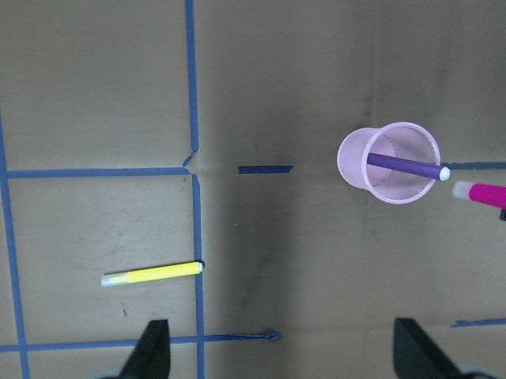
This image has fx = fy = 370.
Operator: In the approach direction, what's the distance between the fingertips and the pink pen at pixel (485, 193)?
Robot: ~14.5 cm
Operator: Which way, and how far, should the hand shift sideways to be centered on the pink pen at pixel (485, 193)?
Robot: Right by 17.8 cm
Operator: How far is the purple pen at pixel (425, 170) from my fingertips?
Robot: ~27.3 cm
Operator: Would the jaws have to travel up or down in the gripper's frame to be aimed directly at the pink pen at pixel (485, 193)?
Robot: Up
